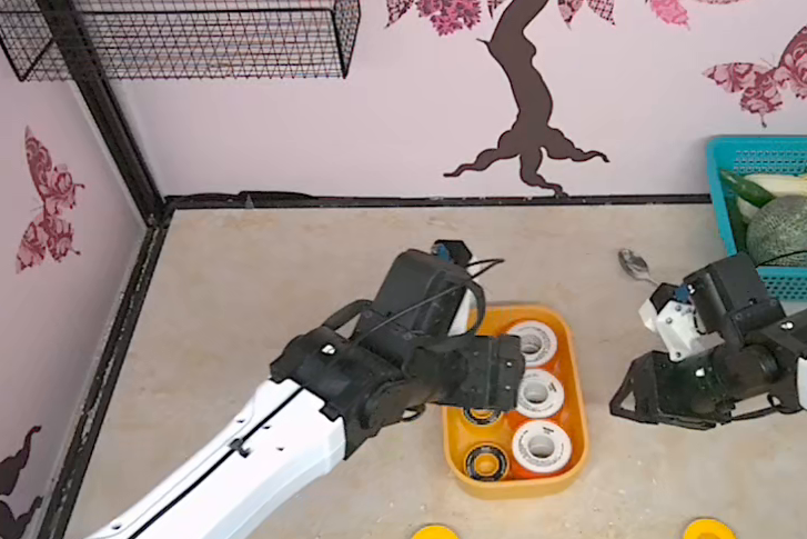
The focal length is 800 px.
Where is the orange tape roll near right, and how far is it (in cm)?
(538, 447), 92.9 cm
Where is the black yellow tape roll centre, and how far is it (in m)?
(490, 461), 0.944 m
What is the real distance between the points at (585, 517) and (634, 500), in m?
0.062
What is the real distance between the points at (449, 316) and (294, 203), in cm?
71.7
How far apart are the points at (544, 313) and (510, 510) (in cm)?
24.6
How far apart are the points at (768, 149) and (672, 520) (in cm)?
56.9
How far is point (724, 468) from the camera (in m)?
0.952
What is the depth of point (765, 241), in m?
1.043
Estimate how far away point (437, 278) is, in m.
0.600
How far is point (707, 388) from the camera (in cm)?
75.4
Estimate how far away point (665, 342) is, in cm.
81.5
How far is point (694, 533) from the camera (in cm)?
88.4
